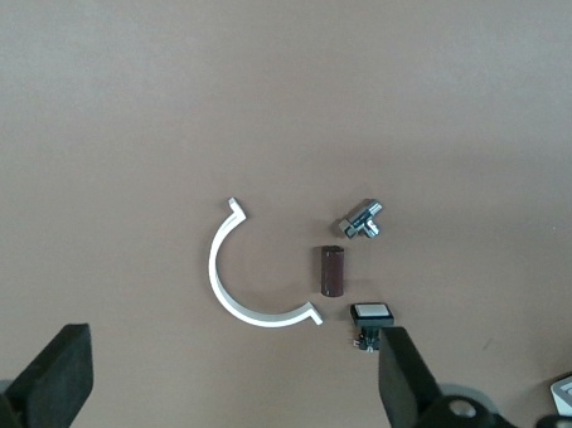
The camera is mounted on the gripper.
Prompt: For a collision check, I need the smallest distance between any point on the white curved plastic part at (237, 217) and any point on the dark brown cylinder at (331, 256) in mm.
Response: About 21 millimetres.

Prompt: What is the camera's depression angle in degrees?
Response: About 75°.

